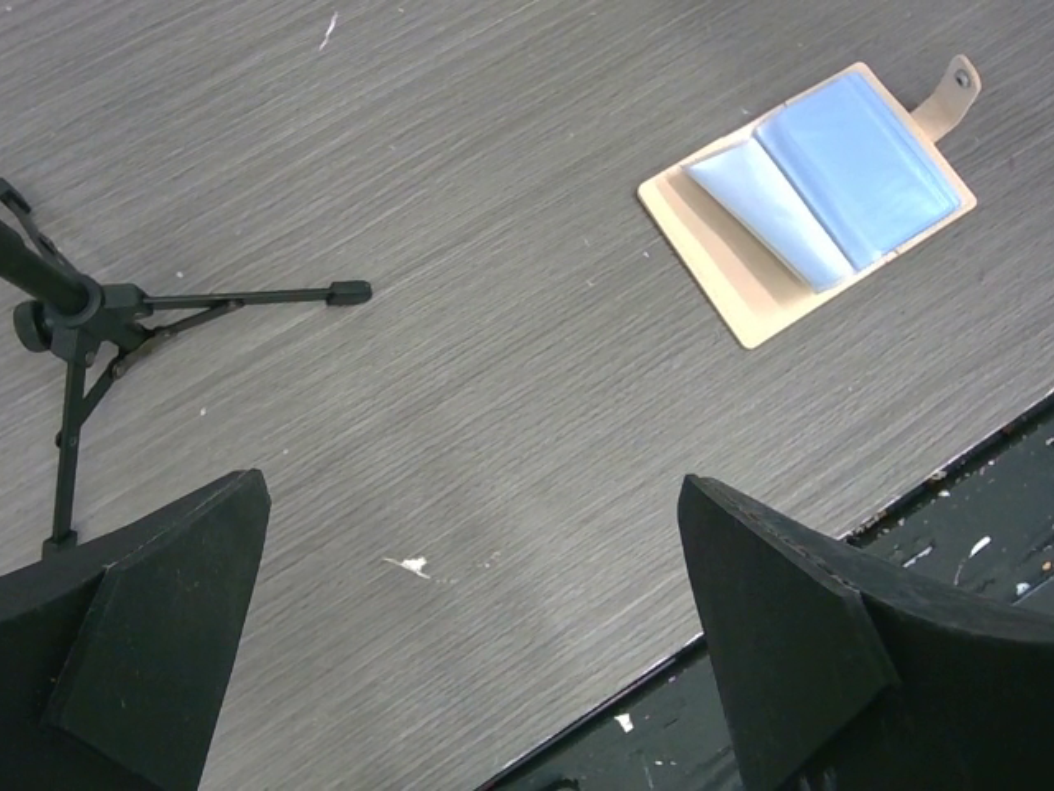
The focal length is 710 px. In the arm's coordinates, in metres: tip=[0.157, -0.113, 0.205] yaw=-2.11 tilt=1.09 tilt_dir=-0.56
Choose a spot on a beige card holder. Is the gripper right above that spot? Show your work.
Beige card holder: pixel (763, 297)
Spot straight below the gripper: (462, 526)
Error right in the picture ≈ 0.154 m
Error up in the picture ≈ 0.116 m
Picture right, in the arm's axes = (cos(yaw), sin(yaw)) = (cos(-2.11), sin(-2.11)) = (-0.513, -0.858)
Picture up, in the arm's axes = (-sin(yaw), cos(yaw)) = (0.858, -0.513)
Move = error right × picture right + error up × picture up = 0.154 × (-0.513, -0.858) + 0.116 × (0.858, -0.513) = (0.021, -0.192) m
Goal = tip + move = (0.157, -0.113) + (0.021, -0.192) = (0.178, -0.305) m
Length of the move = √(0.021² + (-0.192)²) = 0.193 m
Lined up (within 0.02 m)? 0.193 ≥ 0.02, so no
